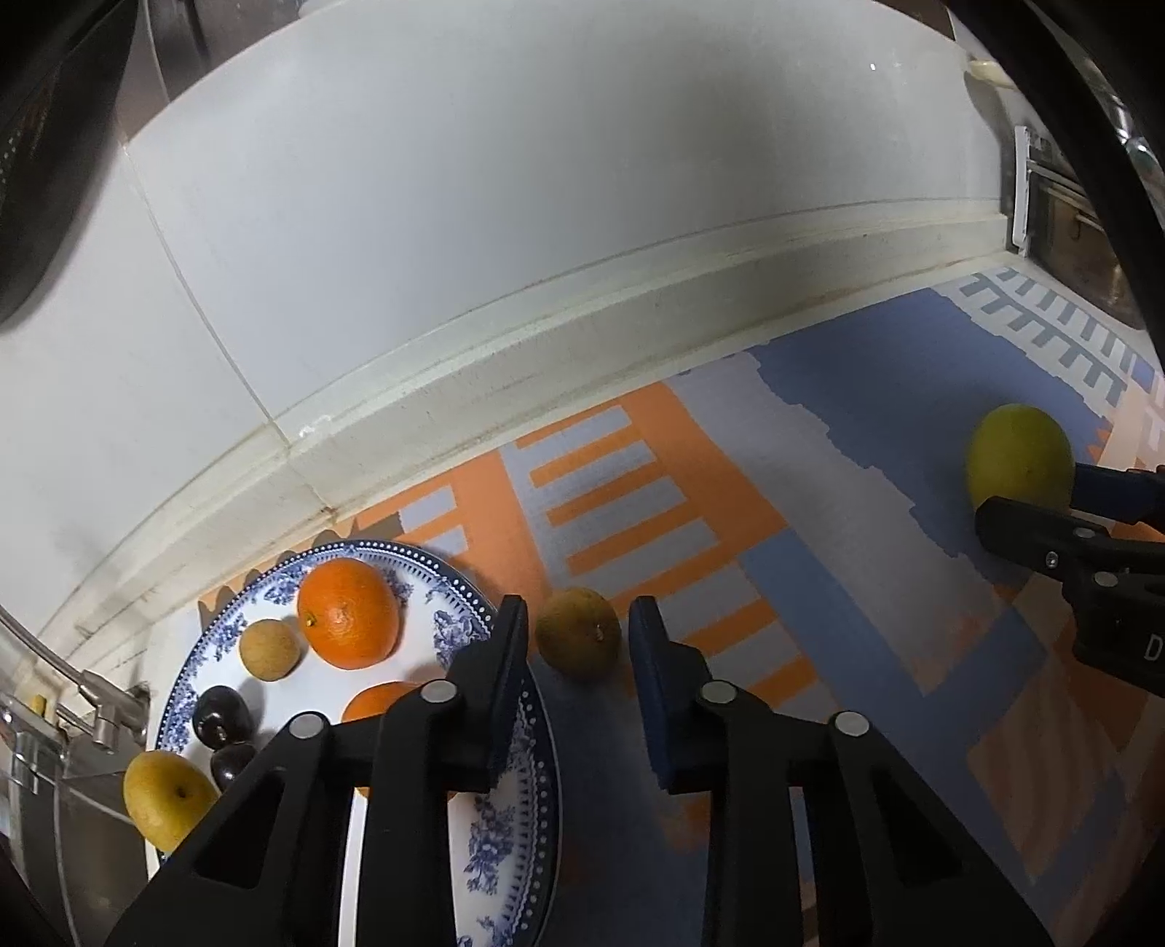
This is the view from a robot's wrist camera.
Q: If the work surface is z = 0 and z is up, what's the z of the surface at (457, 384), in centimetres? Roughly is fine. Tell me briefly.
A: It's 3 centimeters up.
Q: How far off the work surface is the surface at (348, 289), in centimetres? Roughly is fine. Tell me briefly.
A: It's 10 centimeters up.
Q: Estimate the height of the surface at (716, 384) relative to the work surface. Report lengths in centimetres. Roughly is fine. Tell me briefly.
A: It's 0 centimeters up.
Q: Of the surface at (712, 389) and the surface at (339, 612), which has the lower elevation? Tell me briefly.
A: It's the surface at (712, 389).
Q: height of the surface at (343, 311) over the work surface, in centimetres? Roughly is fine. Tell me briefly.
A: It's 9 centimeters up.
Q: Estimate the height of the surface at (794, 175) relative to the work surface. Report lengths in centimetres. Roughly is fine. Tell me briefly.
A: Its height is 8 centimeters.
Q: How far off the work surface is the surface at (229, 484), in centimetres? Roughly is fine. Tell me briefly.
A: Its height is 4 centimeters.
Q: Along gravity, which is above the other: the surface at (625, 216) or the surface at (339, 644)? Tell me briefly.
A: It's the surface at (625, 216).
